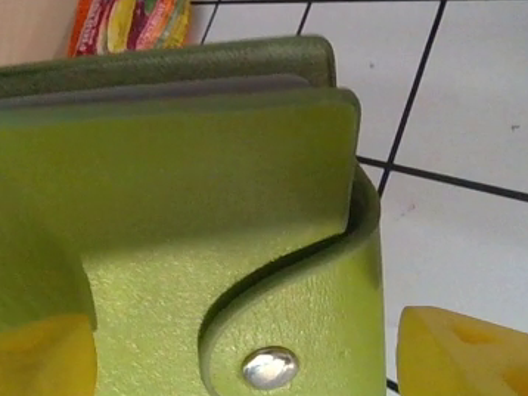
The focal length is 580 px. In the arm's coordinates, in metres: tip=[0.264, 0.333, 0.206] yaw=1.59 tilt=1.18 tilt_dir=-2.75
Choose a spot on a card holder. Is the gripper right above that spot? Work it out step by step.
Card holder: pixel (127, 210)
Where the gripper would land: (268, 347)
Offset right in the picture ≈ -0.003 m
Offset up in the picture ≈ 0.016 m
Picture right, in the arm's axes = (cos(yaw), sin(yaw)) = (cos(1.59), sin(1.59)) = (-0.019, 1.000)
Picture up, in the arm's axes = (-sin(yaw), cos(yaw)) = (-1.000, -0.019)
Move = offset right × picture right + offset up × picture up = -0.003 × (-0.019, 1.000) + 0.016 × (-1.000, -0.019) = (-0.016, -0.003) m
Target = tip + move = (0.264, 0.333) + (-0.016, -0.003) = (0.248, 0.330) m
Distance to move = √((-0.016)² + (-0.003)²) = 0.016 m
Lined up (within 0.02 m)? 0.016 < 0.02, so yes
